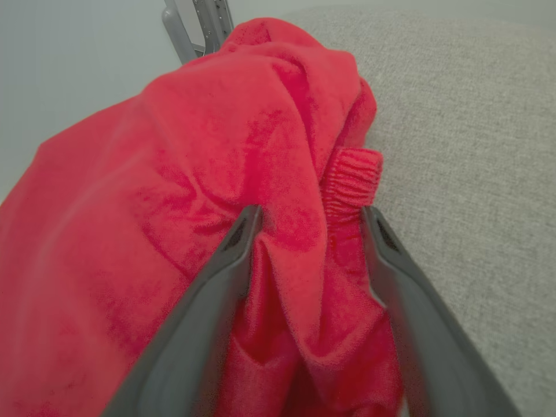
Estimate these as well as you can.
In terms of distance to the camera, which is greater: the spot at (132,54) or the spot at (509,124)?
the spot at (132,54)
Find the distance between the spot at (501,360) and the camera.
8.6 cm
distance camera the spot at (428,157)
13.5 cm
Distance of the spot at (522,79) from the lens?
16.1 cm
